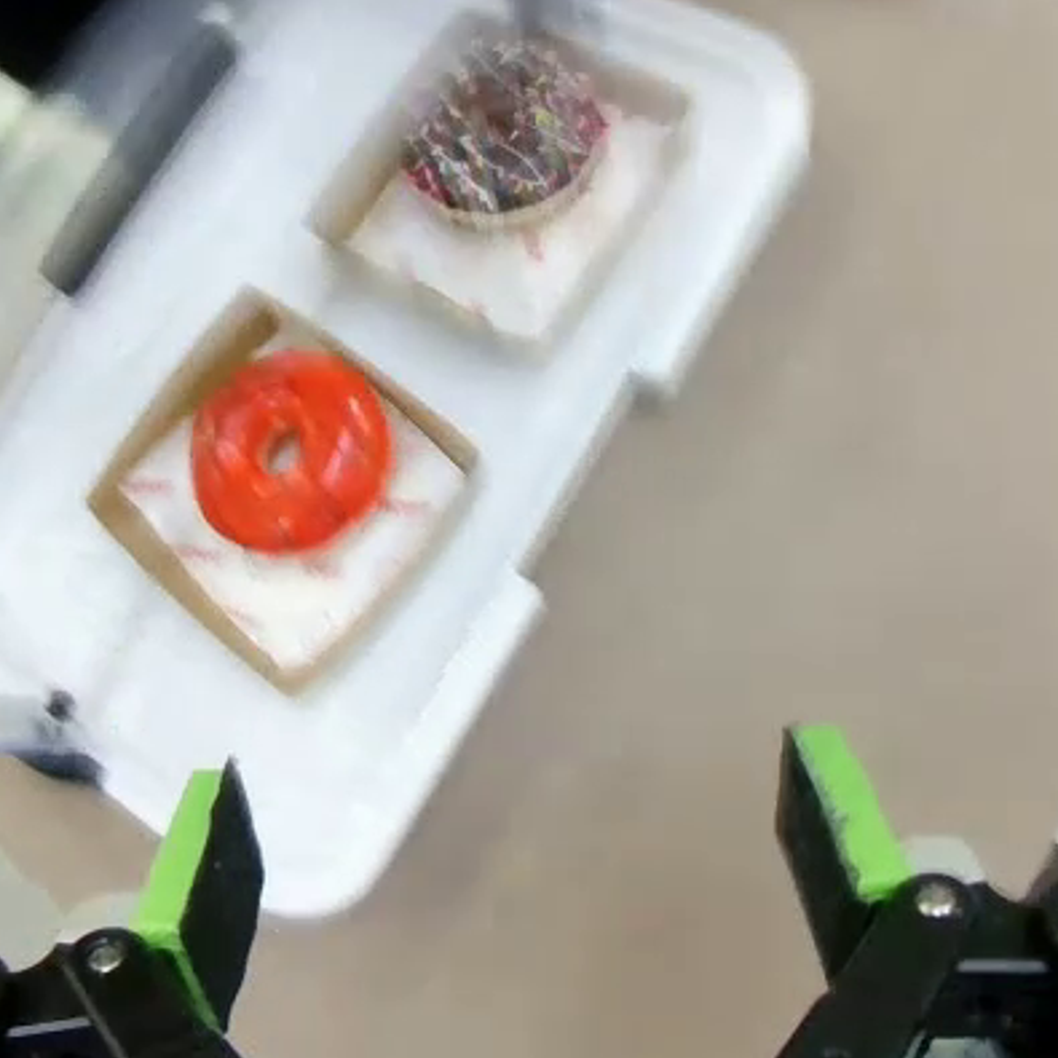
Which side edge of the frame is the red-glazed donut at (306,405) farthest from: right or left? right
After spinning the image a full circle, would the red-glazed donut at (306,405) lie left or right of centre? left
